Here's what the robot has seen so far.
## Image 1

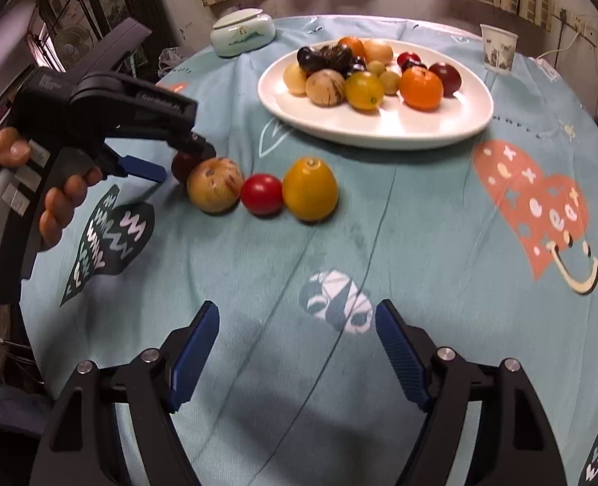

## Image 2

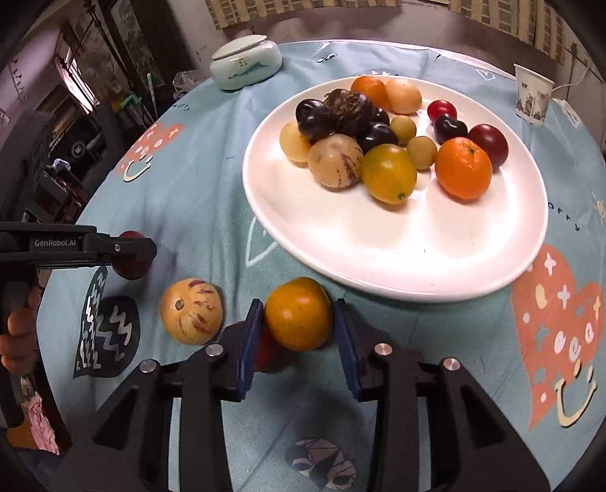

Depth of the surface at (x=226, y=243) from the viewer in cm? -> 17.1 cm
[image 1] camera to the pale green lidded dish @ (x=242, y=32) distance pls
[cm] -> 33.7 cm
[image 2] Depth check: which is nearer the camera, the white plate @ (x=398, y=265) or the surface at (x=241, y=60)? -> the white plate @ (x=398, y=265)
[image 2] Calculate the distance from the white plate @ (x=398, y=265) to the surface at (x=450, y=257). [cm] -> 3.6 cm
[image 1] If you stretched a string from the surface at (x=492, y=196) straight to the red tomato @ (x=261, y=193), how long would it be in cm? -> 17.7 cm
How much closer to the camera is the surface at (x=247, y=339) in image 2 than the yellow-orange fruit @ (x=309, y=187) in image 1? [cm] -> 6.2 cm
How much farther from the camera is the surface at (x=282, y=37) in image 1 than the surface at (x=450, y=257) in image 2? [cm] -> 26.1 cm
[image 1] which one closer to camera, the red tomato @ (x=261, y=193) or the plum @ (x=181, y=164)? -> the red tomato
